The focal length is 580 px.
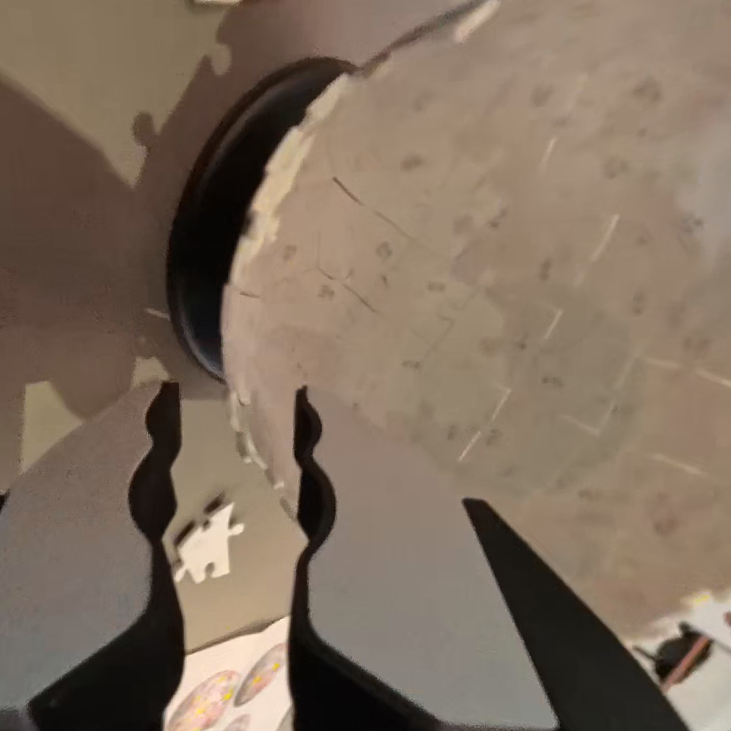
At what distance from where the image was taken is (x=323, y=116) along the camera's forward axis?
0.404 feet

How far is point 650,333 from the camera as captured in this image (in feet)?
0.44

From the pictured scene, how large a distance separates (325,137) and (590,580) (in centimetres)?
11.3

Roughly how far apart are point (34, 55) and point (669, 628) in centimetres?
15.9

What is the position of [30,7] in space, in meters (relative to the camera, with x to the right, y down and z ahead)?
(-0.057, -0.059, 0.095)

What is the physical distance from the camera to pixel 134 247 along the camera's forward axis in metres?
0.13

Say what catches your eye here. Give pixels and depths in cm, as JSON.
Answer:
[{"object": "printed sheet", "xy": [221, 714], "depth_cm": 29.0}]

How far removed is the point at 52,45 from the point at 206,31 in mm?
34

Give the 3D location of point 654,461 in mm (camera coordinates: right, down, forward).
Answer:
(57, 22, 135)

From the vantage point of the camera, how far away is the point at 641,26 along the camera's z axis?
112mm

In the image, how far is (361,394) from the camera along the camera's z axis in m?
0.16

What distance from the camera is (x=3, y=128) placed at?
97 millimetres

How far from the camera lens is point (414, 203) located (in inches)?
5.21

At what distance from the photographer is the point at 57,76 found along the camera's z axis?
10.2cm
